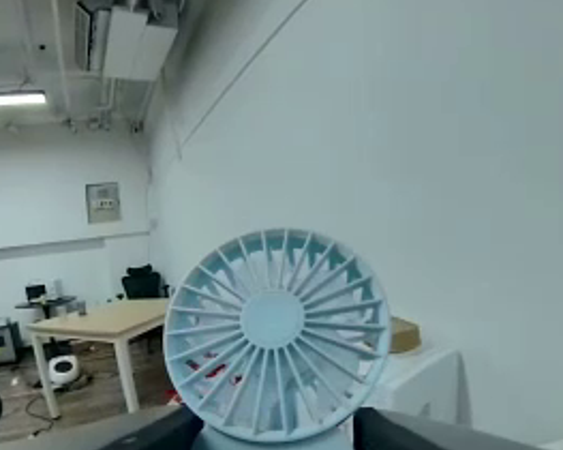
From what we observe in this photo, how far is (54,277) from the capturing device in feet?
13.07

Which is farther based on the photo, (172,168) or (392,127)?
(172,168)

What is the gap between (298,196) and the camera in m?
1.42

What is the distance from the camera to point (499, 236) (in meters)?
0.69

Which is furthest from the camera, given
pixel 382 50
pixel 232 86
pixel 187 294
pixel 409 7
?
pixel 232 86

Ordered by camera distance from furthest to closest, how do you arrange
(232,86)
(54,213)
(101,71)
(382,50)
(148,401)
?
(54,213)
(101,71)
(148,401)
(232,86)
(382,50)

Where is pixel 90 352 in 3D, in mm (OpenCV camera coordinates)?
(-2472, 1614, 3658)

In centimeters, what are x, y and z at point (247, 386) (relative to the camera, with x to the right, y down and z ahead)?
(-1.0, 4.9, 9.0)

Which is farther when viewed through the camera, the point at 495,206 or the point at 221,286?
the point at 495,206

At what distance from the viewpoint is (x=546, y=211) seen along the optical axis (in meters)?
0.59

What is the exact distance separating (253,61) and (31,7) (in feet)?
8.00

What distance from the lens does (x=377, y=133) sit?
1.00 metres

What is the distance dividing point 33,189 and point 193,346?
5.15 m

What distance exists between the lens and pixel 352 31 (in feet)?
3.45

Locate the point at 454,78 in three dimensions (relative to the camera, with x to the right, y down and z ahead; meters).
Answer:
(0.447, -0.387, 0.753)

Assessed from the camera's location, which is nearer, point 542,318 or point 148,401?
point 542,318

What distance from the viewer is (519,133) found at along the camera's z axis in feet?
2.07

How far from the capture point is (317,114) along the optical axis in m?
1.26

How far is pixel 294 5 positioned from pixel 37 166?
14.256ft

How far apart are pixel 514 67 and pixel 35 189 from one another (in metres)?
5.15

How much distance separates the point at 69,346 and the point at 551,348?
4962mm

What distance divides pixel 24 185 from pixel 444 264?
505.0 centimetres

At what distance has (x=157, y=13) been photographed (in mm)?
2196
